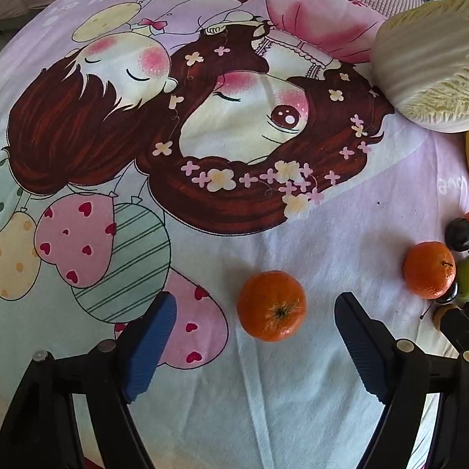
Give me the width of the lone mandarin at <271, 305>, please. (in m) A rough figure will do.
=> It measures about 0.04 metres.
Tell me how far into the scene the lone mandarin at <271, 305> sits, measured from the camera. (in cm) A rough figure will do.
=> Roughly 12 centimetres from the viewpoint.
